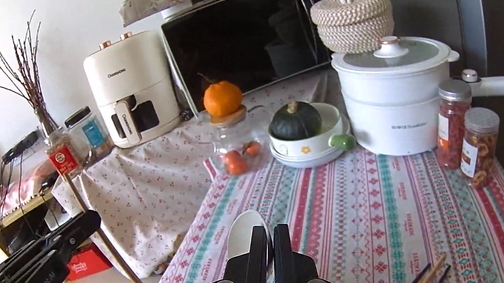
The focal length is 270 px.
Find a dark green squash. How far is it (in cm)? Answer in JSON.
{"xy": [297, 120], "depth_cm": 51.4}
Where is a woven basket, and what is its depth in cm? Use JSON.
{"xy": [352, 22], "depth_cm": 42.5}
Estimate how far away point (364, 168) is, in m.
0.49
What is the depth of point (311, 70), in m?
0.73
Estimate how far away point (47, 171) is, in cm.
72.1
